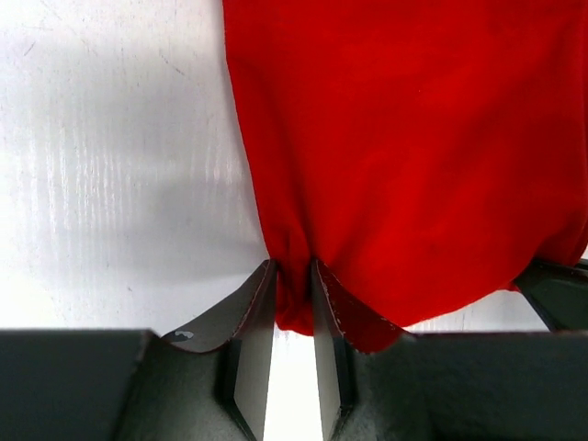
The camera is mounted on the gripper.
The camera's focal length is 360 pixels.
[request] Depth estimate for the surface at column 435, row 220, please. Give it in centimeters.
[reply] Approximately 15.8 centimeters
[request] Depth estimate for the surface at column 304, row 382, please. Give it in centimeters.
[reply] Approximately 16.4 centimeters
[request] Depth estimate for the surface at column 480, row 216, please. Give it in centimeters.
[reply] Approximately 16.2 centimeters
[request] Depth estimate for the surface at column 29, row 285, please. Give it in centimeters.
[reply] Approximately 13.5 centimeters
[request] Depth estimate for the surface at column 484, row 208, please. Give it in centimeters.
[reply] Approximately 16.2 centimeters
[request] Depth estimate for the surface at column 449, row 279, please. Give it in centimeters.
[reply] Approximately 16.4 centimeters
